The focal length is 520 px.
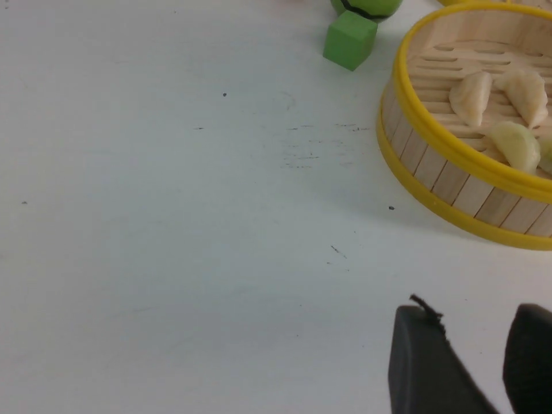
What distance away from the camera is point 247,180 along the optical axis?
399 millimetres

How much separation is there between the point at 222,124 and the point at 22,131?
0.514 feet

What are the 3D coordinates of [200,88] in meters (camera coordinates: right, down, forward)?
(-0.066, -0.105, 0.459)

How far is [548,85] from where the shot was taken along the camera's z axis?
1.506ft

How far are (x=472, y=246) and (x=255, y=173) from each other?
0.557ft

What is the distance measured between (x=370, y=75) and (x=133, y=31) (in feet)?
0.753

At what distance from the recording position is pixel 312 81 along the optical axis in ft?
1.573

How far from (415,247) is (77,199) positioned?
0.805 ft

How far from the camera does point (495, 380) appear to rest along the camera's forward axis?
31.8 cm

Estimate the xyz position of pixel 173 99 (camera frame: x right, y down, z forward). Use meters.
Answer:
(-0.088, -0.092, 0.447)

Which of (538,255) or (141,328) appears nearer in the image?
(141,328)

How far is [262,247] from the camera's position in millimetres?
362

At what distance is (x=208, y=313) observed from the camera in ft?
1.073

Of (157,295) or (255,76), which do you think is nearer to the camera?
(157,295)

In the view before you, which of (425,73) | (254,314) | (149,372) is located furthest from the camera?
(425,73)

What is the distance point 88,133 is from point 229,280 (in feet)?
0.569

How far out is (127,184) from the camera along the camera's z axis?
15.14 inches

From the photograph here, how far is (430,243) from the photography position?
37.8 centimetres

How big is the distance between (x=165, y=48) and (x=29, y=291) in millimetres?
265

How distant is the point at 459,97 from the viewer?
42.4 cm

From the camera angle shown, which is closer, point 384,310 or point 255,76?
point 384,310

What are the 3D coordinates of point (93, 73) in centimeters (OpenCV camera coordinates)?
(-16.1, -11.8, 45.8)

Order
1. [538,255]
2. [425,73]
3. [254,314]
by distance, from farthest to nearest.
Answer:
[425,73] → [538,255] → [254,314]
